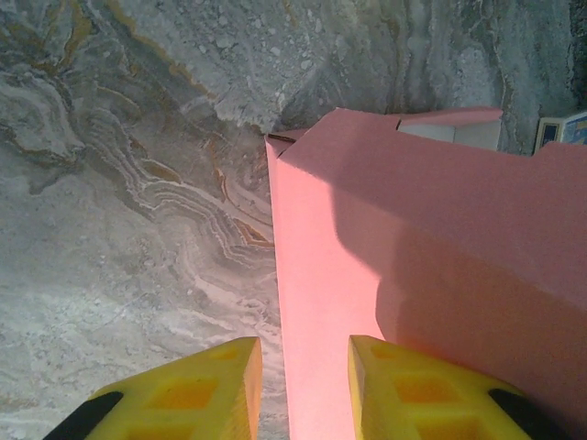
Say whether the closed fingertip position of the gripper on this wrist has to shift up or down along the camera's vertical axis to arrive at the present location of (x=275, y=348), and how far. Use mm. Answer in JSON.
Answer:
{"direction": "down", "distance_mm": 38}

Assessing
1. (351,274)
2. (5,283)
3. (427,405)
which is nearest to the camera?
(427,405)

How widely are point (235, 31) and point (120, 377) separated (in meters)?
0.156

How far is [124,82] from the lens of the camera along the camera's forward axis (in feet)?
0.412

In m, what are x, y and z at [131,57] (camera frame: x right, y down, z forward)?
(-0.058, -0.057, 0.124)

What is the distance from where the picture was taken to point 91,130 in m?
0.125

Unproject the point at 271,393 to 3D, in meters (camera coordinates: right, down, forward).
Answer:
(-0.016, 0.104, 0.216)

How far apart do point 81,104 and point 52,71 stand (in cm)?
1.2

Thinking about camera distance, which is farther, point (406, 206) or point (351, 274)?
point (351, 274)

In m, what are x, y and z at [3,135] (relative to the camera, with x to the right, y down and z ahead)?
(-0.093, -0.027, 0.112)

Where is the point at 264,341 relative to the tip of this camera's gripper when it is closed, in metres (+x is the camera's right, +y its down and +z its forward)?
(-0.020, 0.032, 0.106)

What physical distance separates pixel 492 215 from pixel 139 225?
12.7 cm

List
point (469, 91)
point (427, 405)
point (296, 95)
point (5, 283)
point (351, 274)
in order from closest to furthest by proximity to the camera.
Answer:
point (427, 405)
point (351, 274)
point (5, 283)
point (296, 95)
point (469, 91)

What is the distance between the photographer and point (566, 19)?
25.6 cm

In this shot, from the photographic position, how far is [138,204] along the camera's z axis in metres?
0.141

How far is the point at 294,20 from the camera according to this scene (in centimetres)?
15.1

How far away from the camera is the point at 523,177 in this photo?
0.224 ft

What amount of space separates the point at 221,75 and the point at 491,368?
0.433ft

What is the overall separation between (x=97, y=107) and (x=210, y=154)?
0.044 metres

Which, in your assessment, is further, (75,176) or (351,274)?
(75,176)

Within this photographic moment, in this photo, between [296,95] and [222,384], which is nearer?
[222,384]

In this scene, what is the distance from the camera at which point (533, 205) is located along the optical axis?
0.063m

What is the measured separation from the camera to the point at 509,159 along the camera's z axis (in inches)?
2.87

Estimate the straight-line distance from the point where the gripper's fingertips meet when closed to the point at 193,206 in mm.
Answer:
86

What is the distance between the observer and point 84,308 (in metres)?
0.143

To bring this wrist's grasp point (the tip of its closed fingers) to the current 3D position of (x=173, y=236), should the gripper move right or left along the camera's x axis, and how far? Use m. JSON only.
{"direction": "left", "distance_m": 0.054}

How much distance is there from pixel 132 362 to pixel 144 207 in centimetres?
7.3
